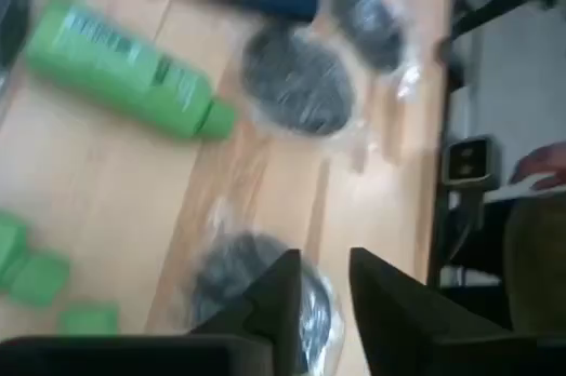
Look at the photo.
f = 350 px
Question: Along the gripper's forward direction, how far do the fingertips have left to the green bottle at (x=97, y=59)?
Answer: 7.2 centimeters

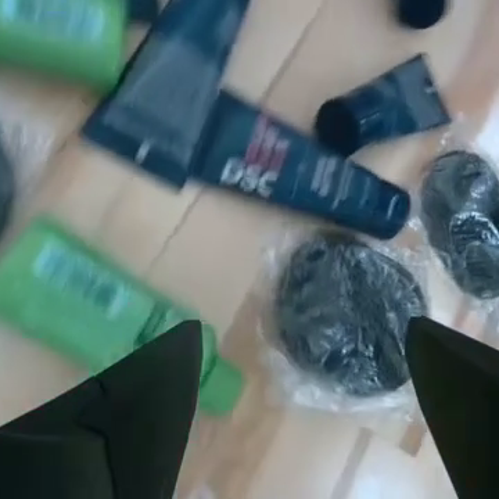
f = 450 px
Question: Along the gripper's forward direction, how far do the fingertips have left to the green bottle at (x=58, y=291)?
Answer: 3.5 centimeters

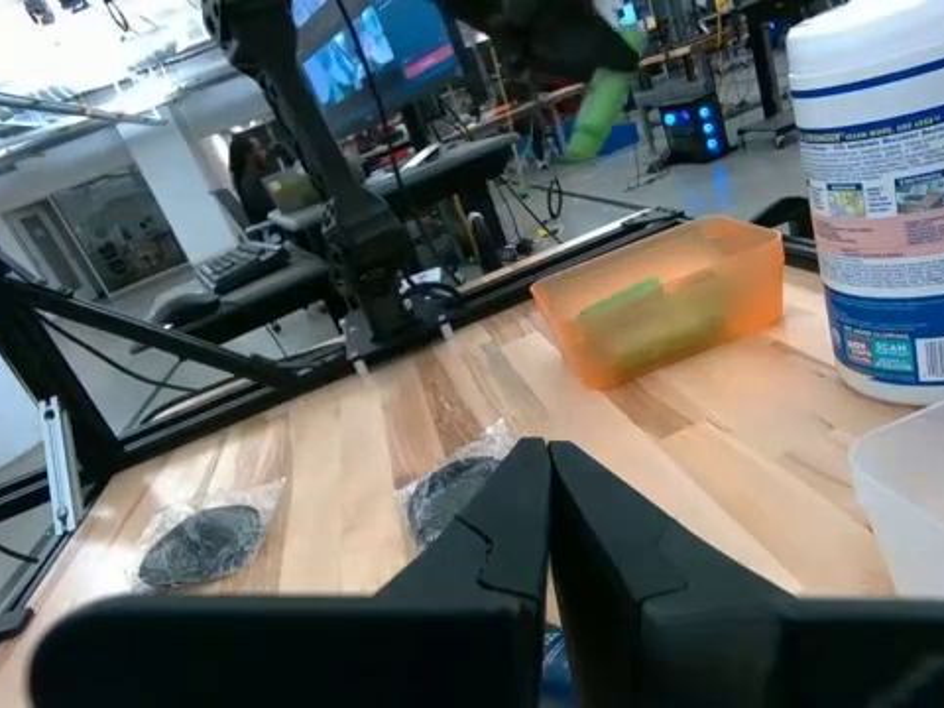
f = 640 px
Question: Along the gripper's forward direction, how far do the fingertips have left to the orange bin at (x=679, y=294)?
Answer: 36.6 centimeters

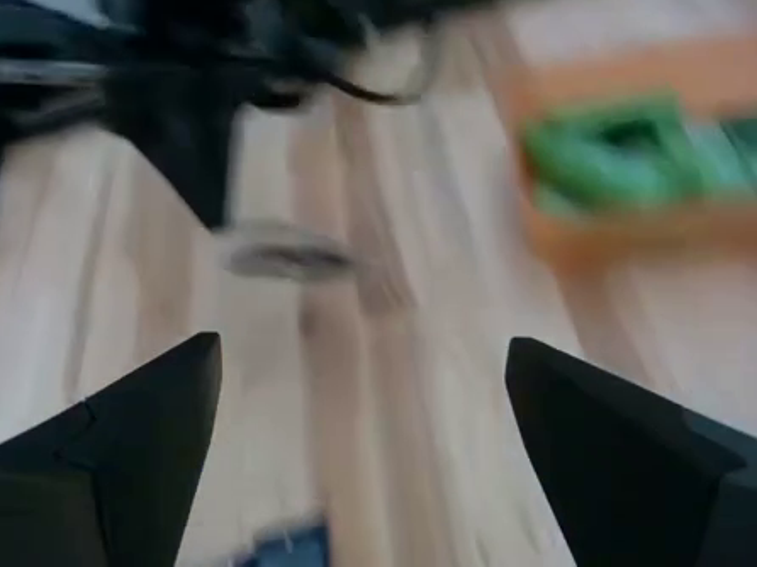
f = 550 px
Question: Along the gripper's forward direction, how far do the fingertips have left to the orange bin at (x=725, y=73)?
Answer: 28.4 centimeters

